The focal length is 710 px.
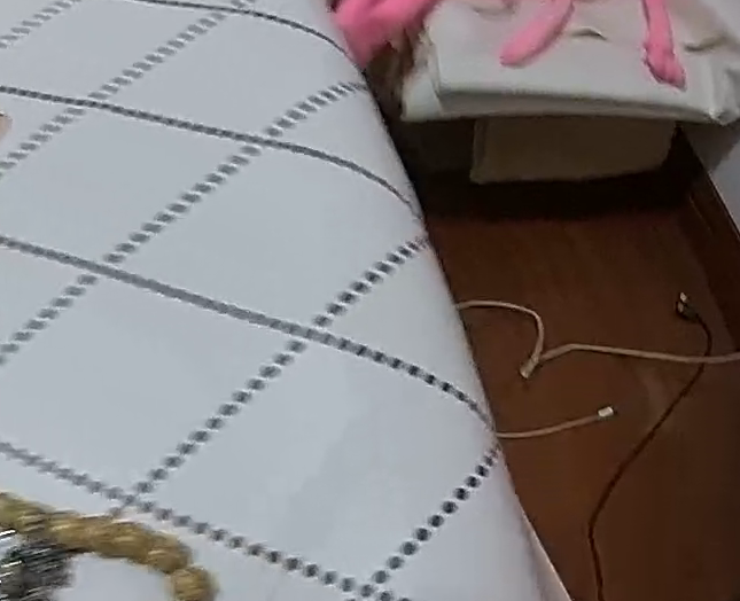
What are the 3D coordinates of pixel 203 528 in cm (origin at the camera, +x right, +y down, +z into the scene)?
(-4.0, 5.5, 16.2)

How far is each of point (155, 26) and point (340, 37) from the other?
0.067 meters

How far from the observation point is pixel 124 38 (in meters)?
0.236

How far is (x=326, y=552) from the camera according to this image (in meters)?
0.162

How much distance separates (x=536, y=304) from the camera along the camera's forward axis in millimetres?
708

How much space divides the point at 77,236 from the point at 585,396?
56.9cm

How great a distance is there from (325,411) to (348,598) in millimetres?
47

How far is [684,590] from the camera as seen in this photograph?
1.950 feet

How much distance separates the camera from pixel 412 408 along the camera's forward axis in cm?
18.1

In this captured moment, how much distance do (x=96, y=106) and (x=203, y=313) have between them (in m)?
0.090

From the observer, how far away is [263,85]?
0.228 m

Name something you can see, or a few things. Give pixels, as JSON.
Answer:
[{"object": "beaded bracelet", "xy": [32, 579]}]

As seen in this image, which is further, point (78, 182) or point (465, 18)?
point (465, 18)

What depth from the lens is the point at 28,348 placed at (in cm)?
17.9

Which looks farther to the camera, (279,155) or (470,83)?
(470,83)

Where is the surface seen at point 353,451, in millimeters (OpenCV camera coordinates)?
(-4, 38, 174)

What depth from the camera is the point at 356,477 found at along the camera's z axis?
17.1 centimetres

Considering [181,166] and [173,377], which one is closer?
[173,377]
